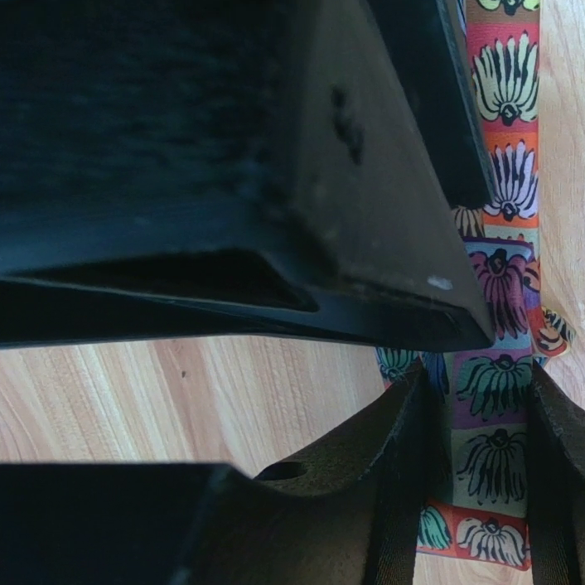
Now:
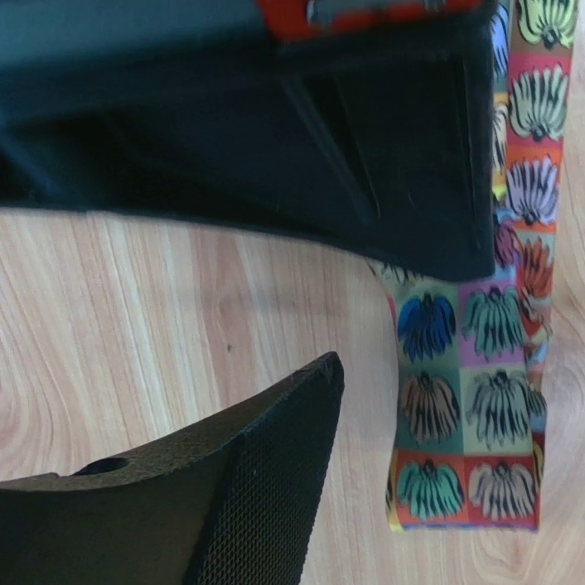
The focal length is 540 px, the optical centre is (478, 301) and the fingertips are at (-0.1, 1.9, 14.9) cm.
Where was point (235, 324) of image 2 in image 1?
[187, 349]
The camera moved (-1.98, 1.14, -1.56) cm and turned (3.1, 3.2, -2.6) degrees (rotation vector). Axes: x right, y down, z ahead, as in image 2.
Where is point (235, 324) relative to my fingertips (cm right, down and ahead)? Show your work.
In image 1: (187, 349)
Lens distortion: small
With the camera's turn undone = (187, 349) rotated by (-3.1, -3.2, 2.6) degrees = (142, 366)
Parallax in x = 142 - 235 = -93 px
Pixels from centre = 142 - 478 = -336 px
Depth = (focal length · move right - pixels from centre · move ahead) / parallax = (540 · (-1.98) - (-336) · (-1.56)) / (-93) = (-1069.2 - 524.16) / (-93) = -1593.36 / (-93) = 17.1 cm
Right of the camera = (x - centre x) · depth / focal length = (235 - 478) · 17.1 / 540 = -7.7 cm
Down from the camera = (y - centre y) · depth / focal length = (324 - 301) · 17.1 / 540 = 0.7 cm
Offset = (right, down, depth) - fingertips = (-7.7, 0.7, 17.1) - (-0.1, 1.9, 14.9) = (-7.6, -1.2, 2.2) cm
Between the fingers? no
